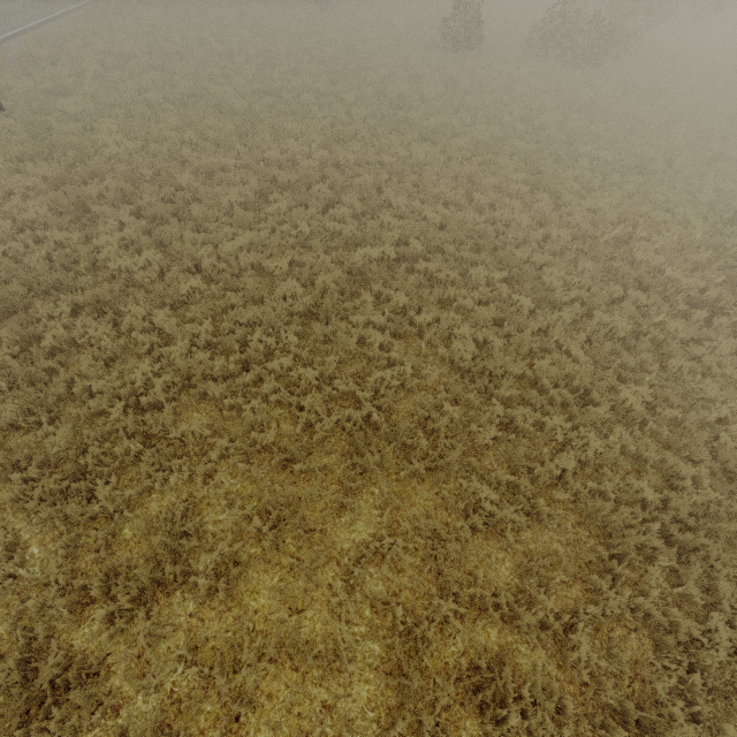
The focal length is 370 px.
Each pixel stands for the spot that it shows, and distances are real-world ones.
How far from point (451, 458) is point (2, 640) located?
672cm

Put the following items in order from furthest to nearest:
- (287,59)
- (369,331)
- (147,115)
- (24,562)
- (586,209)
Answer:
1. (287,59)
2. (147,115)
3. (586,209)
4. (369,331)
5. (24,562)

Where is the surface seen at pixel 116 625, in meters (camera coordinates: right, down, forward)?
(-3.31, 3.39, 4.85)

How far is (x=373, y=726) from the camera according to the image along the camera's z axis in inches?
182

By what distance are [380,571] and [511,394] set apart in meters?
4.29

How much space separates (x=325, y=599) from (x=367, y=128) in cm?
1704

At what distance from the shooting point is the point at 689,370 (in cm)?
804

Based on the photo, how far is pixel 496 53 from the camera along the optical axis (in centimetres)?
2514

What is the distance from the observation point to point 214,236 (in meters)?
9.99

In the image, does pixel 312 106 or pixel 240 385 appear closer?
pixel 240 385

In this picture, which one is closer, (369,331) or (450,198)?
(369,331)

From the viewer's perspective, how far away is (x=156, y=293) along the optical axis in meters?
8.16

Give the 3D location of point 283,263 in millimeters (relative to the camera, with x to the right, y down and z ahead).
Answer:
(-2232, -2779, 9719)

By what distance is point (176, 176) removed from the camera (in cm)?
1153

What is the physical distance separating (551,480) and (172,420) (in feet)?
22.6

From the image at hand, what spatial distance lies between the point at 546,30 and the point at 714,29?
96.0ft

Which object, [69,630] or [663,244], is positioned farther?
[663,244]

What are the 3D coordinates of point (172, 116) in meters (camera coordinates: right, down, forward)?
(-7.44, -9.53, 13.96)

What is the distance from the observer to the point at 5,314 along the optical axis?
7.95 m

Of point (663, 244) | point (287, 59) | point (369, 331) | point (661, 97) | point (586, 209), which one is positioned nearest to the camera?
point (369, 331)

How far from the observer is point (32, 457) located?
6090mm

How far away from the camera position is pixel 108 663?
15.6 feet
